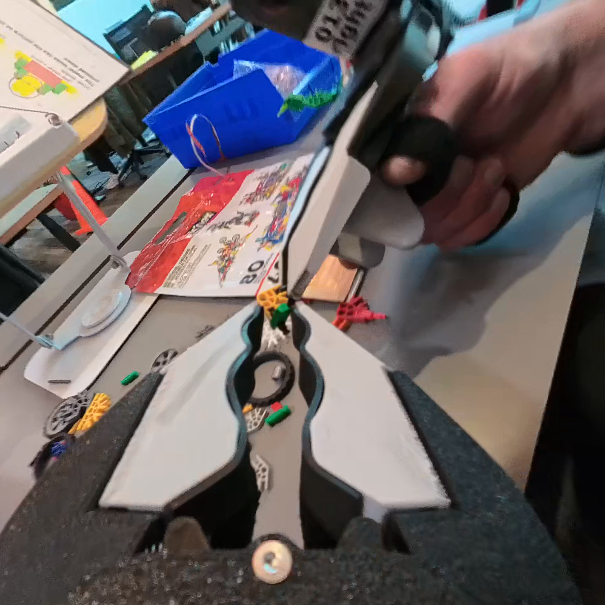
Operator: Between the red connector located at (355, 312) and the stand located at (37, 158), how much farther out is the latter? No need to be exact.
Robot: 7 centimeters.
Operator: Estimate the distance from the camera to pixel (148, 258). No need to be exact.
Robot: 46 centimeters.
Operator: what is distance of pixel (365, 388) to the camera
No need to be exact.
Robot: 9 centimeters.
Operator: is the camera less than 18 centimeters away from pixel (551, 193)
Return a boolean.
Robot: False
